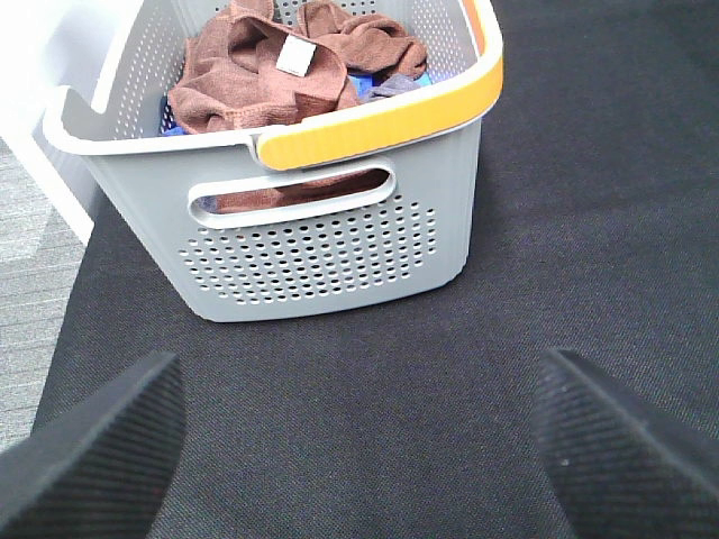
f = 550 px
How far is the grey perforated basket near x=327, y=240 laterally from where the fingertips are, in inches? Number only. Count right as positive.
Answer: -0.6
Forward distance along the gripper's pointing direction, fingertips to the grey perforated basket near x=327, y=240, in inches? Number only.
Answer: 9.4
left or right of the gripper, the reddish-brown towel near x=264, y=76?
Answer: left
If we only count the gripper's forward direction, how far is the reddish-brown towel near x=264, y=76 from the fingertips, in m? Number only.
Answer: 0.406
